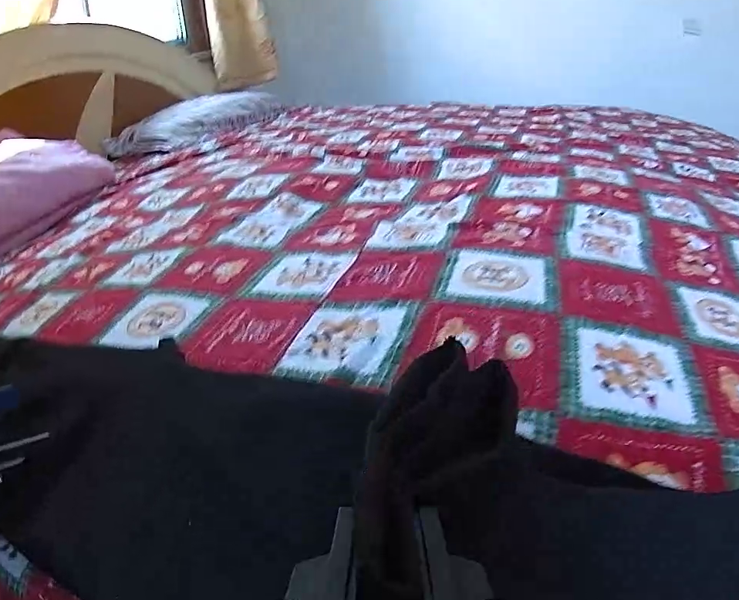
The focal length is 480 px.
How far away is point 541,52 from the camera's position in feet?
6.493

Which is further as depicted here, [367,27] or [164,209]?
[367,27]

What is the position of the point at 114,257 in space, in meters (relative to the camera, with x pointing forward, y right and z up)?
(0.528, -0.313, 0.065)

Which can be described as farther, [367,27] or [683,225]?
[367,27]

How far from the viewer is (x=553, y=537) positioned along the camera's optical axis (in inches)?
5.81

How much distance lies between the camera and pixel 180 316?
0.375m

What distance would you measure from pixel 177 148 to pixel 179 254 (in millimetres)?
857

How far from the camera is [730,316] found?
0.302 metres

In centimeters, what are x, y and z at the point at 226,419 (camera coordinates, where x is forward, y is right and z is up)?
(23.5, -7.5, -6.1)

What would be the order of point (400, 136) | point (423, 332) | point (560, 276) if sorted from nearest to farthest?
1. point (423, 332)
2. point (560, 276)
3. point (400, 136)

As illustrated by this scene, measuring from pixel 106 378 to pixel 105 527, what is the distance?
110 millimetres

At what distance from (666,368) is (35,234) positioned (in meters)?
0.995

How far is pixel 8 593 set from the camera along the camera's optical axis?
7.17 inches

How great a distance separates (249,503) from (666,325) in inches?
11.75

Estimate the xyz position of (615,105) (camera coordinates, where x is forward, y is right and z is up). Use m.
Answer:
(1.964, 1.166, 1.012)

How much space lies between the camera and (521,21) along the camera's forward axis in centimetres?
193.8

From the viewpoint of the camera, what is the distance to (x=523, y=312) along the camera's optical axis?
318mm

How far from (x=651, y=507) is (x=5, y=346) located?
1.619ft

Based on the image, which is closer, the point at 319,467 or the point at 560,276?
the point at 319,467

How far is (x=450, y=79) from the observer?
7.222 feet

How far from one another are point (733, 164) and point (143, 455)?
1051mm

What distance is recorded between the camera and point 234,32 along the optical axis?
1735mm

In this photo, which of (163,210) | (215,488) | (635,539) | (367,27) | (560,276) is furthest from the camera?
(367,27)
